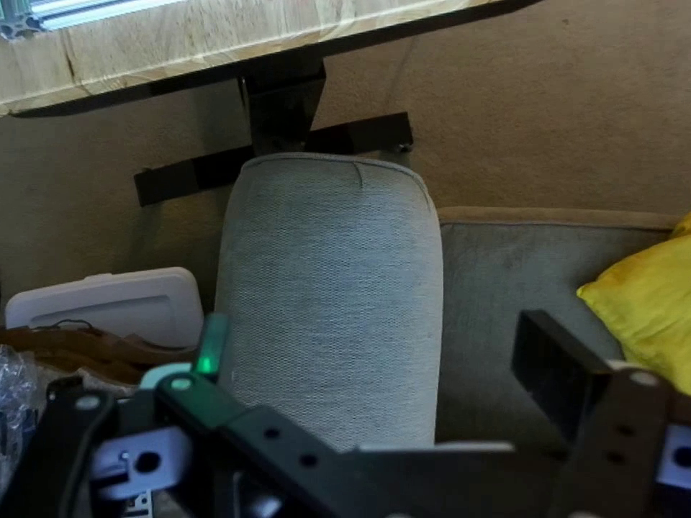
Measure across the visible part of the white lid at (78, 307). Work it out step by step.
Physical size ≈ 41.3 cm
Opposite edges: (6, 307), (201, 307)
Size in the image = 201 - 6 = 195 px
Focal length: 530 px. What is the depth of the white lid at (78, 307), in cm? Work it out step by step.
Depth = focal length × physical size / size in the image = 530 × 41.3 / 195 = 112.3 cm
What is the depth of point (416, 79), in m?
1.260
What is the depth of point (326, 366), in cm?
55.9
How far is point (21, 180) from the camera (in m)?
1.251
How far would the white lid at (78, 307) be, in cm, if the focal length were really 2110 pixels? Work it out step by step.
Depth = focal length × physical size / size in the image = 2110 × 41.3 / 195 = 446.9 cm
